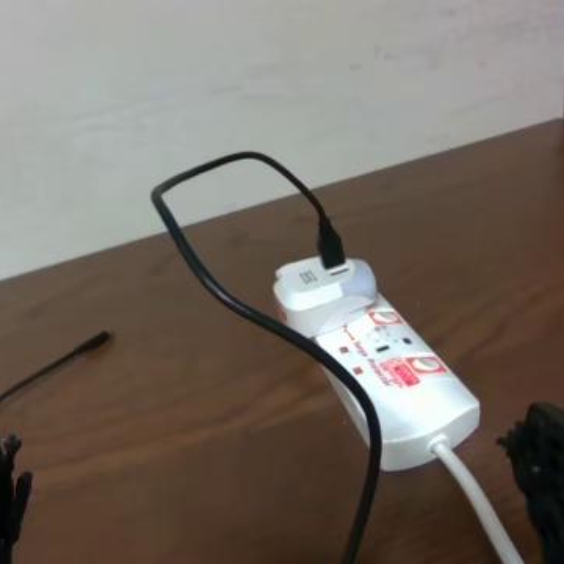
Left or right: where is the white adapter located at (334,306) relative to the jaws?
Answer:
right
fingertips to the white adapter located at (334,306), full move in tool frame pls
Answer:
0.059 meters to the right, 0.088 meters down, 0.235 meters forward.
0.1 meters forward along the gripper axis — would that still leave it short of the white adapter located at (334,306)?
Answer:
Yes.
